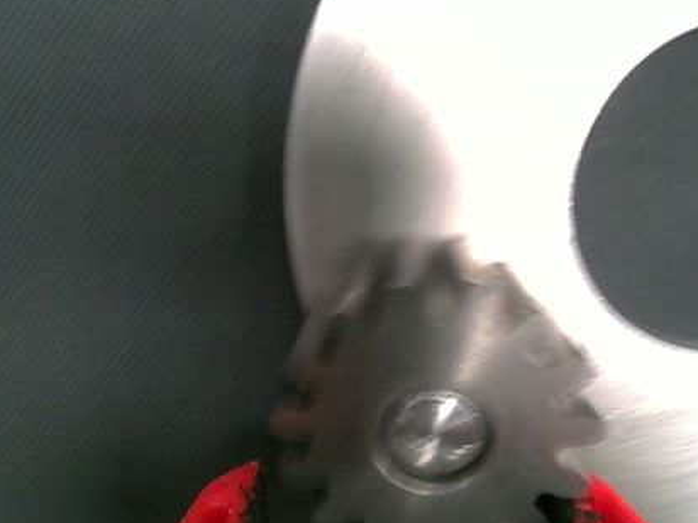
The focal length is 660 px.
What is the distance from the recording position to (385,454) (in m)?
0.082

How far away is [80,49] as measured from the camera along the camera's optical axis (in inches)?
4.39

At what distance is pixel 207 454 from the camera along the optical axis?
125mm

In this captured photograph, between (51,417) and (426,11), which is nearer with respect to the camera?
(426,11)

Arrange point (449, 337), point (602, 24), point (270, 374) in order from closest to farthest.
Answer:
point (449, 337), point (602, 24), point (270, 374)

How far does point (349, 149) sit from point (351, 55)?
0.014 m

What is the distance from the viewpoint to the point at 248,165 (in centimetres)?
11.3

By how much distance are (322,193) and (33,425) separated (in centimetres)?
7.5

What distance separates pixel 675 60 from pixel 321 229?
0.198 feet

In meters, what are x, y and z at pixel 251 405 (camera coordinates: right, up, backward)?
(-0.019, -0.027, -0.122)

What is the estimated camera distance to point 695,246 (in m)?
0.111

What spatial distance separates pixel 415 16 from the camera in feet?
0.329

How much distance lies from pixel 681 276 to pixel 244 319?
76 mm

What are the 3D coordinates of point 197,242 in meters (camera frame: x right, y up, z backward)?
(-0.027, 0.003, -0.116)

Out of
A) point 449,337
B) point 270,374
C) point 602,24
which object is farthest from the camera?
point 270,374

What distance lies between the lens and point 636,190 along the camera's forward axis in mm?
108

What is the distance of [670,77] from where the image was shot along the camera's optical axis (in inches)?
4.09

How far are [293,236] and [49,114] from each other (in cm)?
4.7

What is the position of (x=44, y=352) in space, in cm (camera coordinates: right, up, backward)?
(-5.8, -1.8, -12.3)

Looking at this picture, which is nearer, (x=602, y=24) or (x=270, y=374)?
(x=602, y=24)

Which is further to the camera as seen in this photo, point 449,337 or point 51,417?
point 51,417

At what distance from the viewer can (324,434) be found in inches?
3.17
